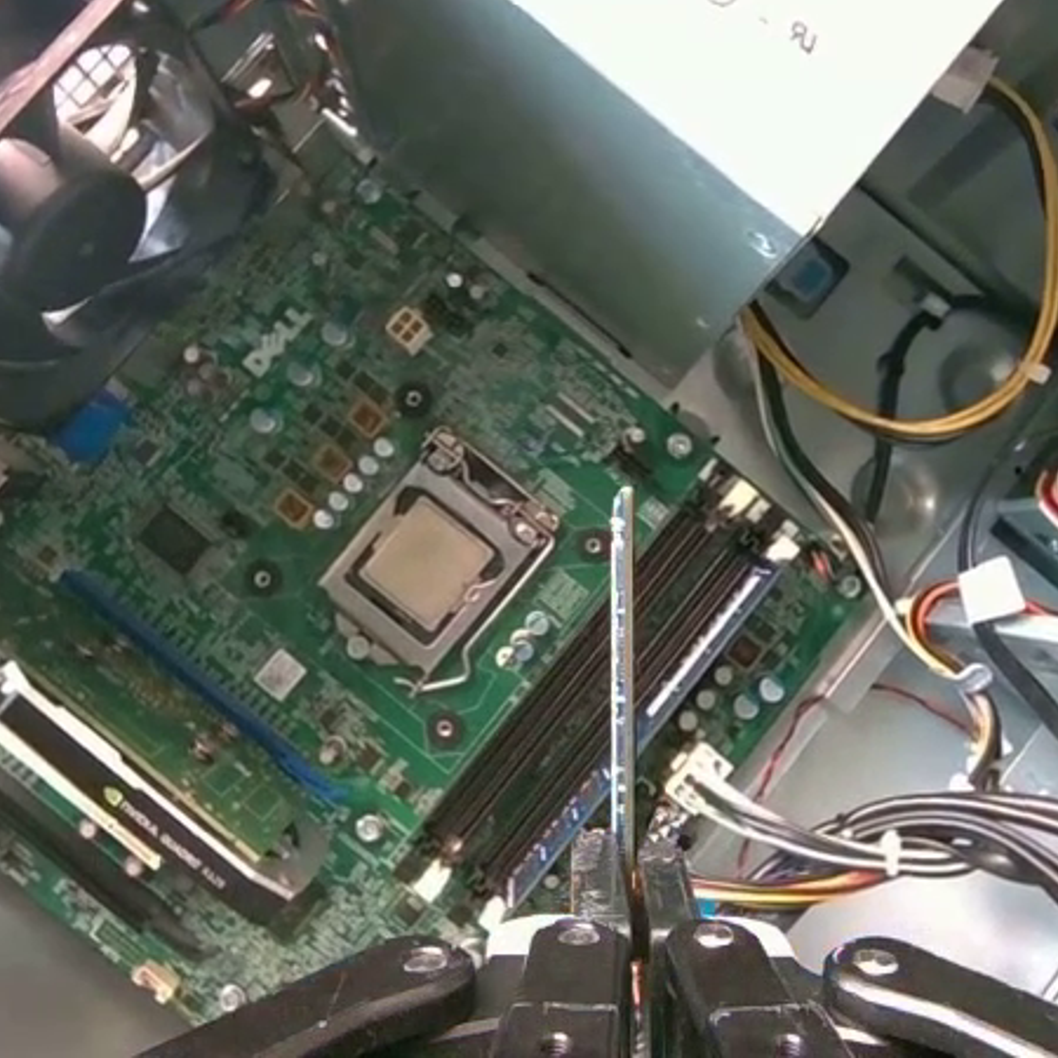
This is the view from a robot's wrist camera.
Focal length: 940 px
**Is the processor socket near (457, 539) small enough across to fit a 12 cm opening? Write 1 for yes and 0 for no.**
1

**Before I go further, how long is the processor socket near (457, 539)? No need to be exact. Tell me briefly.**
close to 7 cm

